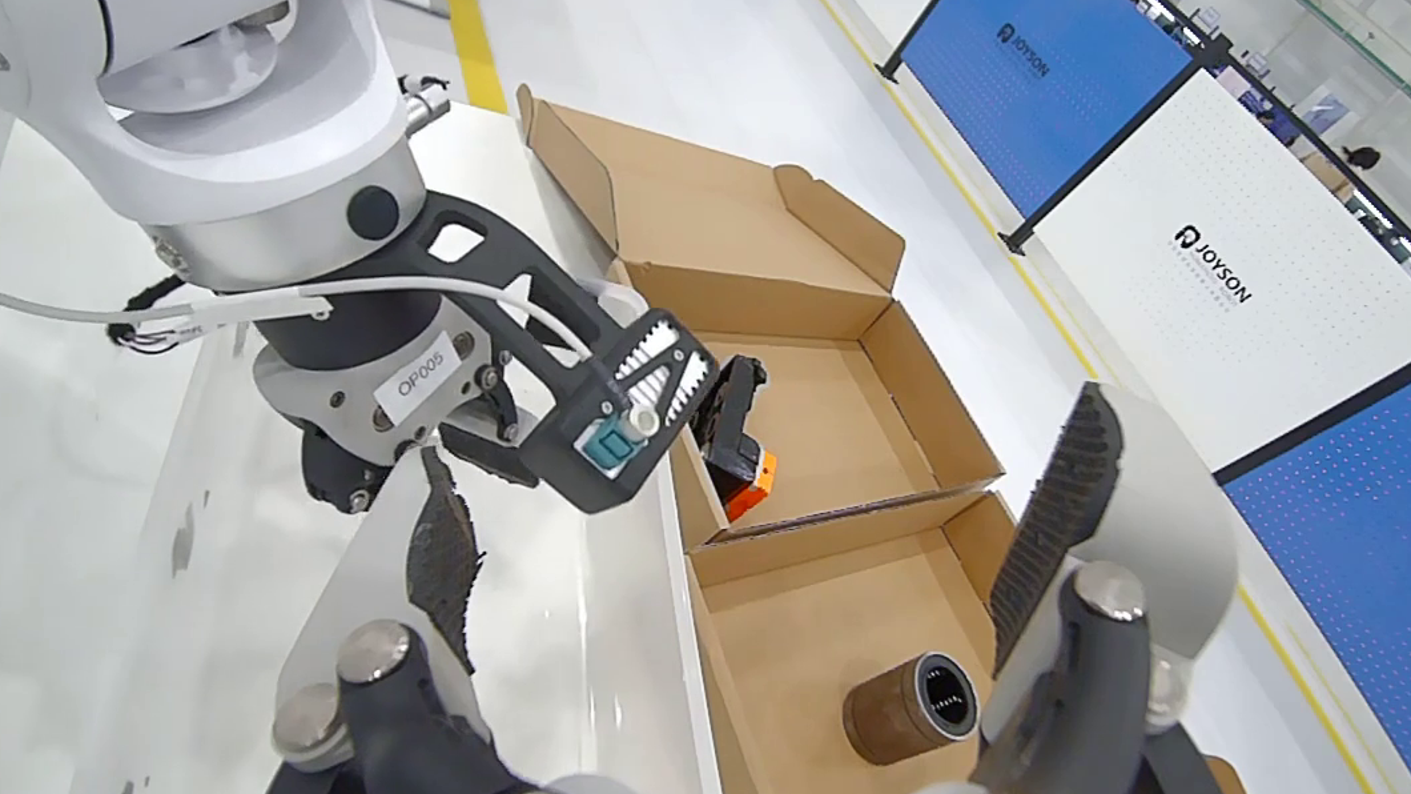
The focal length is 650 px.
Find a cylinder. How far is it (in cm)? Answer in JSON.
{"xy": [920, 706], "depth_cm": 36.0}
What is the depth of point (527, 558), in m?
0.359
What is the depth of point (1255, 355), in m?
2.421
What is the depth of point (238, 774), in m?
0.244
